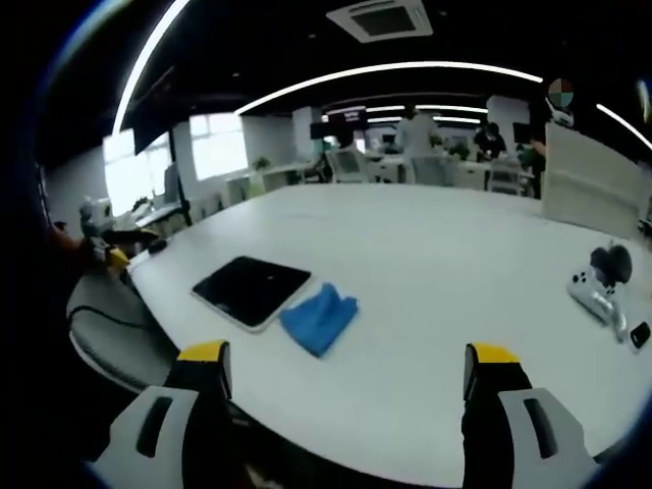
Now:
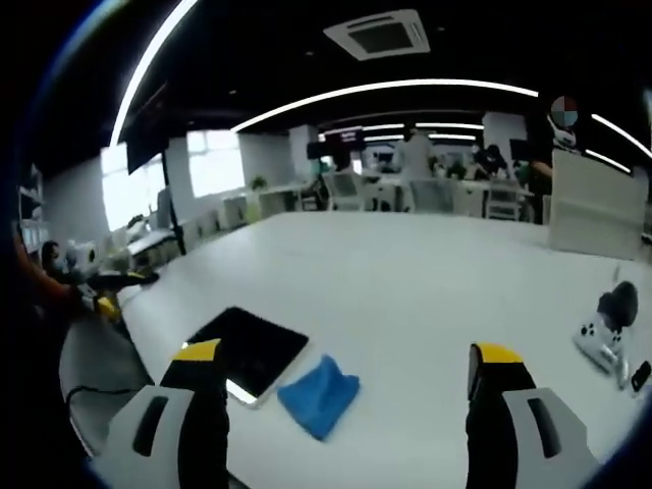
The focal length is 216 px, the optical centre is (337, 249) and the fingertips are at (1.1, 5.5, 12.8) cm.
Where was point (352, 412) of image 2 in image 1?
[350, 331]
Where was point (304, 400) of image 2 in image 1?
[303, 322]
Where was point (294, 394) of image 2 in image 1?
[294, 317]
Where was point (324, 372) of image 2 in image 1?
[324, 297]
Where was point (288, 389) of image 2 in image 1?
[289, 312]
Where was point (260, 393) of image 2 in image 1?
[263, 320]
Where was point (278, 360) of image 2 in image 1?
[281, 293]
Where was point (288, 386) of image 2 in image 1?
[289, 310]
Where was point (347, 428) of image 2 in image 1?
[343, 345]
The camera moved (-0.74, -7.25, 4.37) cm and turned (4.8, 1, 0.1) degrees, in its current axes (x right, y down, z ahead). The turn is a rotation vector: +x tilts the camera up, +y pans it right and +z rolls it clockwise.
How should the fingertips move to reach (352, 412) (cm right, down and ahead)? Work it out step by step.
Same point in image 1: (350, 331)
Lens distortion: too large to triangulate
Depth by eye ≈ 21.2 cm
Right of the camera ≈ 2.0 cm
Down from the camera ≈ 20.2 cm
From the fingertips = (right, down, depth) - fingertips = (2.0, 20.2, 21.2) - (1.1, 5.5, 12.8) = (0.9, 14.7, 8.4) cm
If I closed now, would that point be between the fingertips? no
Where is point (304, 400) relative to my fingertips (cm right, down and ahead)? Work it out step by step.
Same point in image 1: (303, 322)
Lens distortion: too large to triangulate
Depth by eye ≈ 22.2 cm
Right of the camera ≈ -4.2 cm
Down from the camera ≈ 19.2 cm
From the fingertips = (right, down, depth) - fingertips = (-4.2, 19.2, 22.2) - (1.1, 5.5, 12.8) = (-5.3, 13.7, 9.4) cm
If I closed now, would that point be between the fingertips? no
